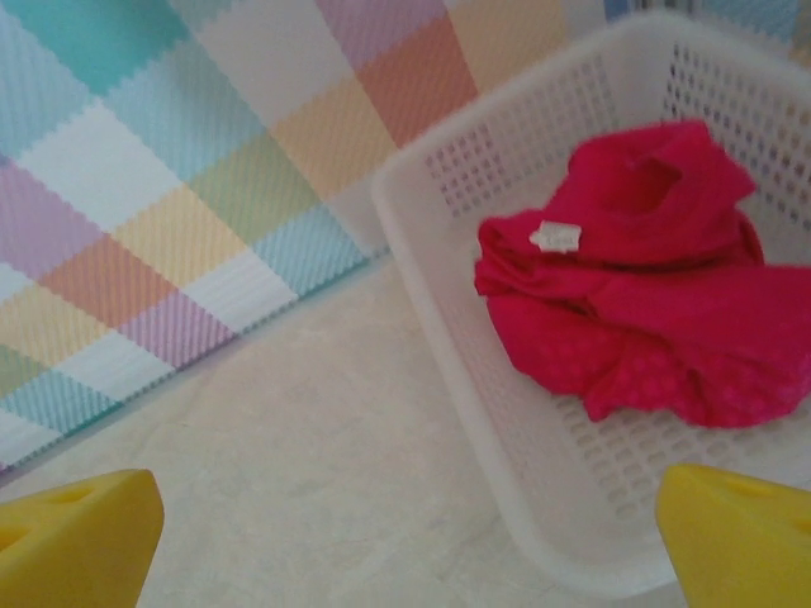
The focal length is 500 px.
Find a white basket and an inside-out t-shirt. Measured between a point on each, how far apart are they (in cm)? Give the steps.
White basket: pixel (507, 152), depth ~ 43.1 cm
Inside-out t-shirt: pixel (634, 279), depth ~ 27.5 cm
Gap across the image ~ 12.4 cm
Depth gap = 43.1 - 27.5 = 15.6 cm
Straight-line distance = sqrt(gap across the image**2 + depth gap**2) = sqrt(12.4**2 + 15.6**2) = 19.9 cm
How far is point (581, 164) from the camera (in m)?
0.312
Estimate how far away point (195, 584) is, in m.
0.398
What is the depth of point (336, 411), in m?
0.434
